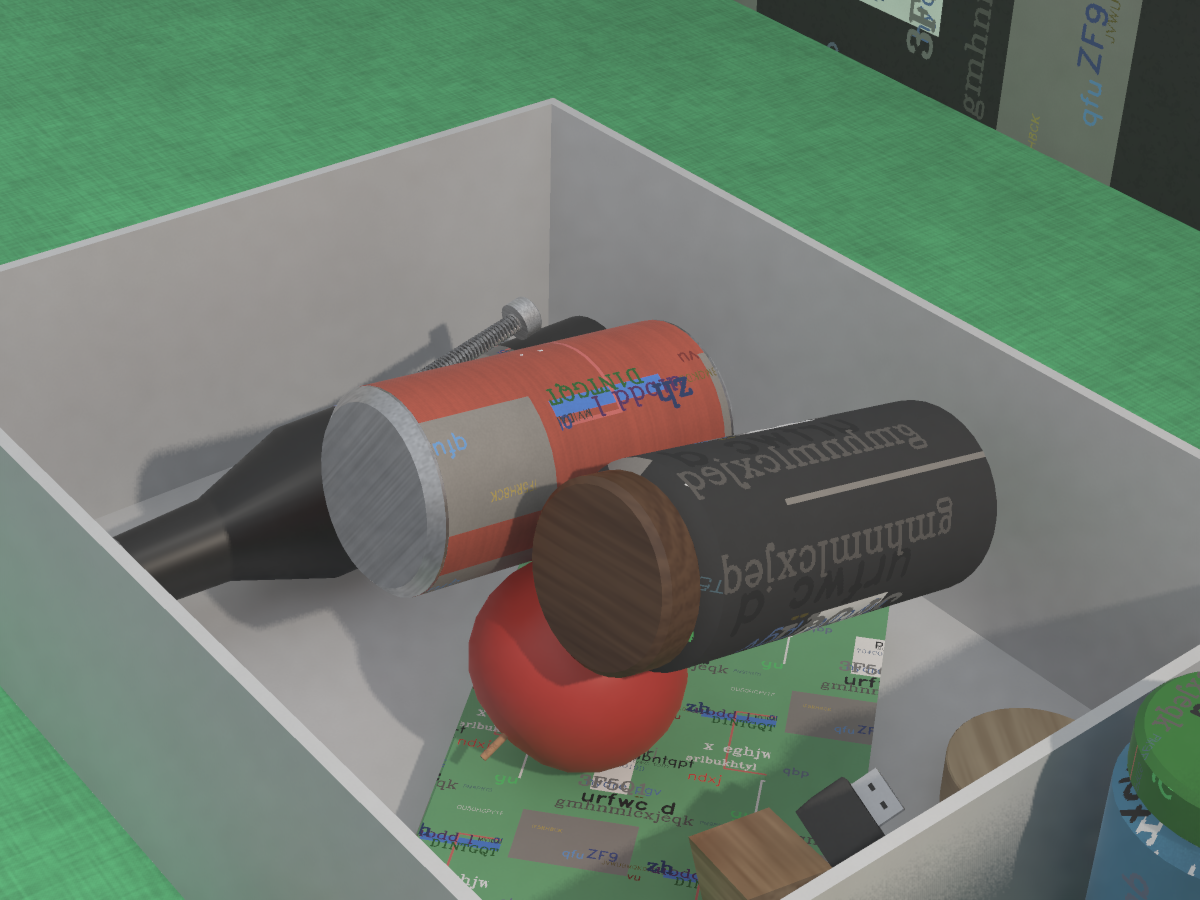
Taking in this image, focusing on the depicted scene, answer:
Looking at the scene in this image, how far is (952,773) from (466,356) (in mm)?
245

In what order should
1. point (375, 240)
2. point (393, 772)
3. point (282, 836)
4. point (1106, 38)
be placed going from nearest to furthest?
1. point (282, 836)
2. point (393, 772)
3. point (375, 240)
4. point (1106, 38)

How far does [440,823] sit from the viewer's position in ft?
2.145

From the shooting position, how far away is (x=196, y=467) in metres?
0.835

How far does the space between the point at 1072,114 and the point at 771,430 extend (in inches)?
20.65

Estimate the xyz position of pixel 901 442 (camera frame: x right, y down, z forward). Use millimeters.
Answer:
(94, -2, 651)

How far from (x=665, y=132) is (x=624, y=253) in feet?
0.933

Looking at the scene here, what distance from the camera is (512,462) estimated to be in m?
0.623

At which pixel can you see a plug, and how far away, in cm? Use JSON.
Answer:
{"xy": [849, 815], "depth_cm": 58.6}

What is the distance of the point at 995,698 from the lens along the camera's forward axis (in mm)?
738

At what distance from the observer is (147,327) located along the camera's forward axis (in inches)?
31.07

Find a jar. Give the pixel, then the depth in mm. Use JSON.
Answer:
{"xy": [760, 536], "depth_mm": 596}

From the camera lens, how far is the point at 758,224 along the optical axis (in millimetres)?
789

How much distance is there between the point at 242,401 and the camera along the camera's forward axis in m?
0.835

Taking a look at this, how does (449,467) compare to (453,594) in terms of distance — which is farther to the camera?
(453,594)

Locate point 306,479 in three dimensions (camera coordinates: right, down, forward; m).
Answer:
(-0.105, 0.011, 0.749)

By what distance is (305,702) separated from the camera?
72.7cm

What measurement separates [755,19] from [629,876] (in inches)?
29.58

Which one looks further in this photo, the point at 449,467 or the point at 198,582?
the point at 198,582
